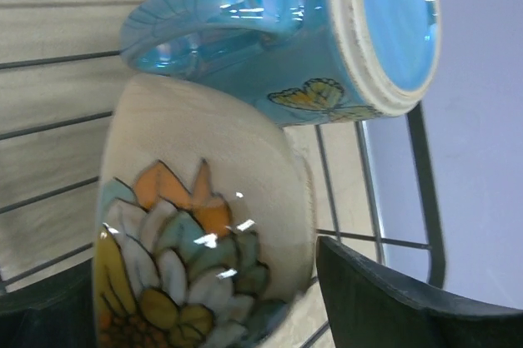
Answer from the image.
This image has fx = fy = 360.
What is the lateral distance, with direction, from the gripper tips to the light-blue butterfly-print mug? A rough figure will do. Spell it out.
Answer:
Right twenty-nine millimetres
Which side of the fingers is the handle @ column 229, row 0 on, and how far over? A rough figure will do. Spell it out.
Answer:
Right two millimetres
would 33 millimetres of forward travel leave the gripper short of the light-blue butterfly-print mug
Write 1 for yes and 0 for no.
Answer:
1
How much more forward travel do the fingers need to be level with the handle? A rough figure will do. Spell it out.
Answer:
Thirty-seven millimetres
